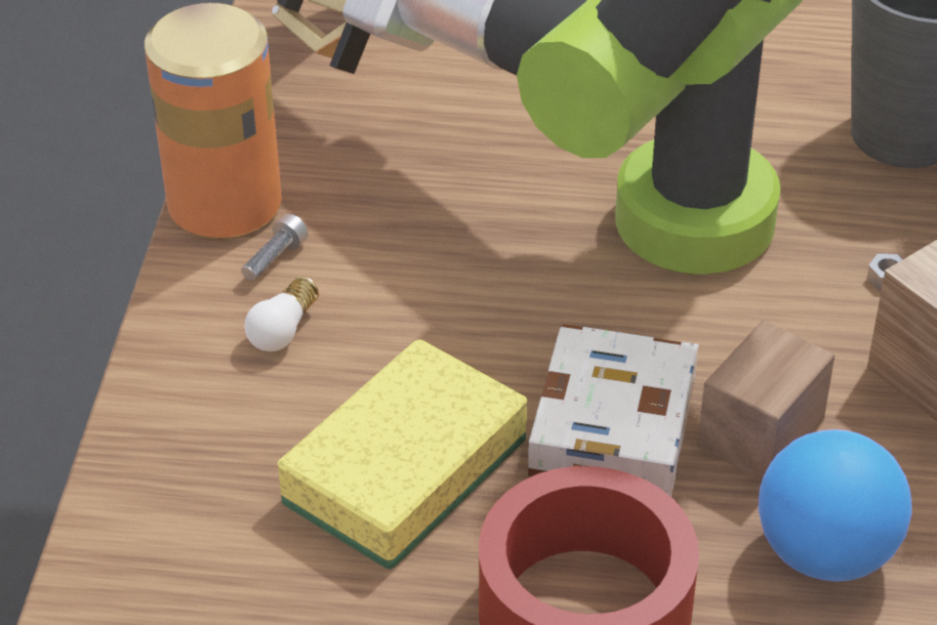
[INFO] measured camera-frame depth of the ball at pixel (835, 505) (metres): 0.926
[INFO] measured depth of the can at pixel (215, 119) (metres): 1.091
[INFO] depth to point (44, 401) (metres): 2.077
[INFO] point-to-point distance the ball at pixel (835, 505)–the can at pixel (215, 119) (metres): 0.396
